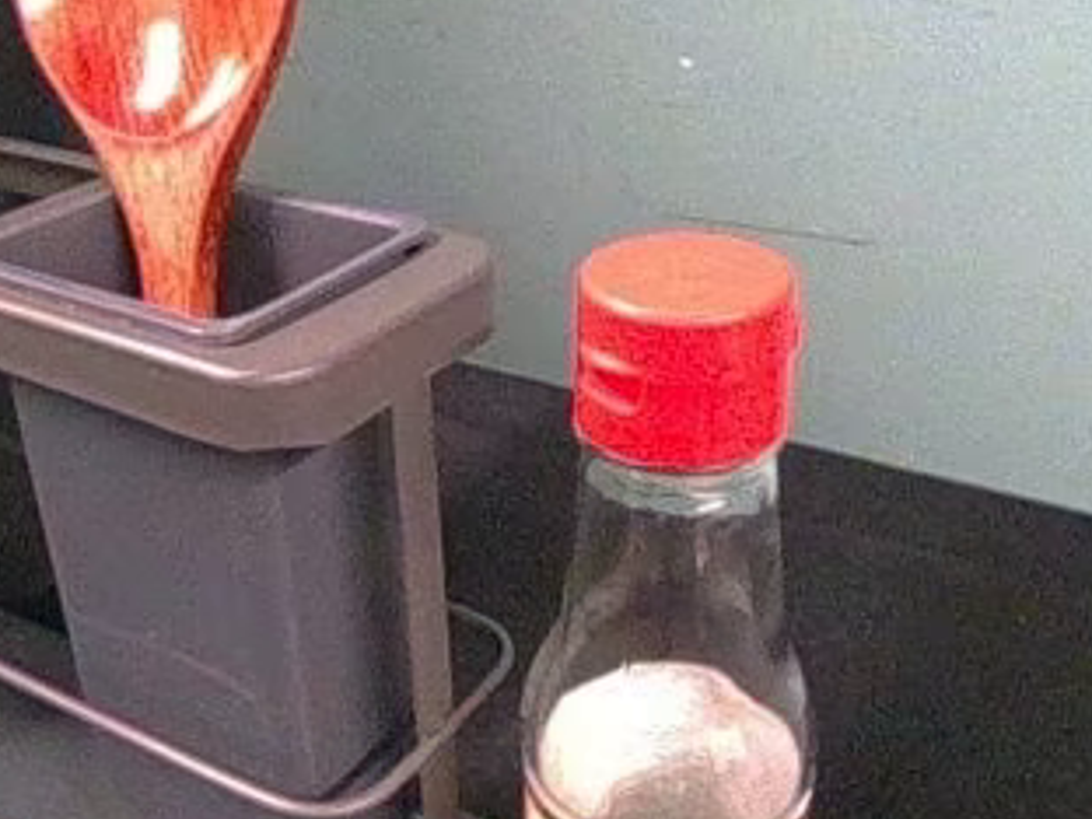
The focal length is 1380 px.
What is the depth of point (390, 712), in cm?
24.8
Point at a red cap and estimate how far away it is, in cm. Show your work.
Pixel: (684, 379)
Edges: (687, 232), (687, 470)
Size in the image = 470 - 232 = 238 px
True size ≈ 3.3 cm
Distance from the camera = focal length * true size / size in the image = 1380 * 3.3 / 238 = 19.1 cm
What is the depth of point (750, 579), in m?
0.20
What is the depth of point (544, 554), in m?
0.43
